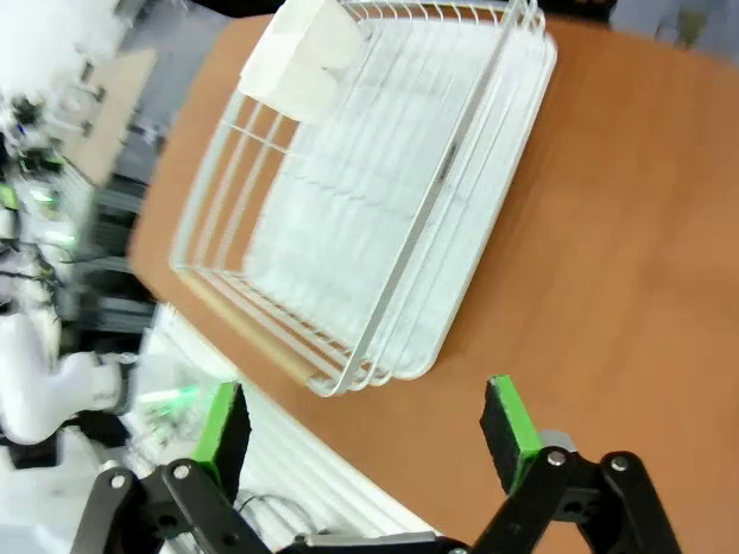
Where along the depth axis is point <648, 543>, counting from the camera?
A) 5 cm
B) 7 cm
-> B
Give me the depth of the desk at <632, 232>.
A) 35 cm
B) 10 cm
C) 64 cm
D) 19 cm
-> A
depth of point <700, 454>
A) 45 cm
B) 27 cm
-> B
How far does point <372, 464> lie from the point of view of this shot?
A) 71 cm
B) 47 cm
-> B
Checking: how far is point <655, 100> from my camera right now?
A) 20 cm
B) 35 cm
C) 11 cm
D) 61 cm
-> B
Check whether point <172, 100> lies at a greater depth than point <289, 388>.
A) No
B) Yes
-> B
how far away is point <246, 164> from the camera in this shot
A) 70 cm
B) 107 cm
-> A
Distance of point <289, 388> relative to point <246, 164>?
A) 122 cm
B) 38 cm
C) 218 cm
D) 68 cm
-> B
